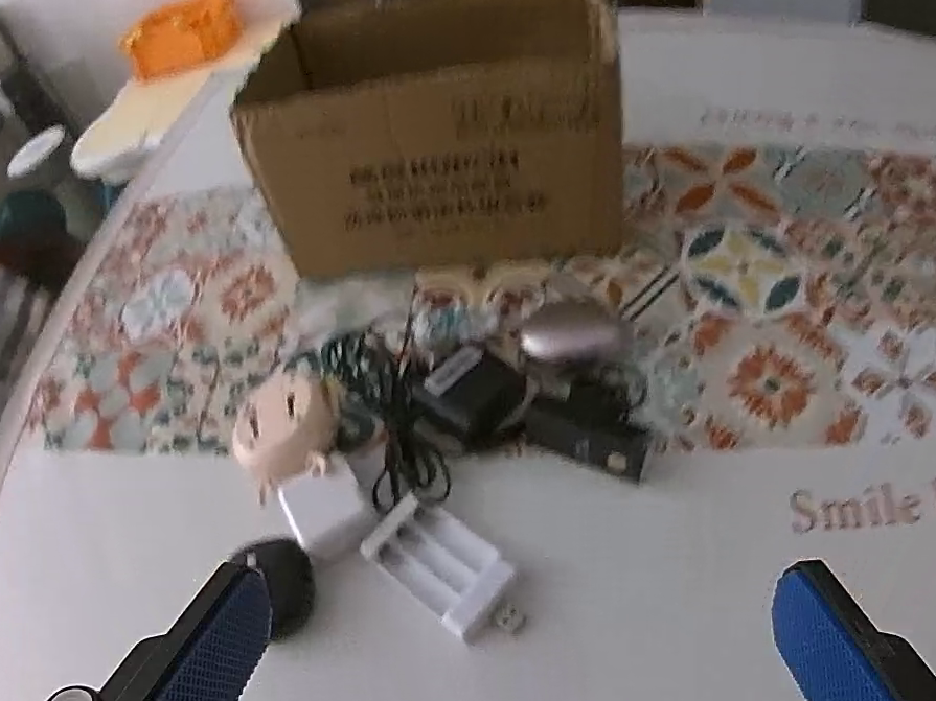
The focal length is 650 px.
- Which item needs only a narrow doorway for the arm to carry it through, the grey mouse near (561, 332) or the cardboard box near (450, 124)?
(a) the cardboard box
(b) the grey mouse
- (b)
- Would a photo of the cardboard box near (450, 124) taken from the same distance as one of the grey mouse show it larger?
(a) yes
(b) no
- (a)
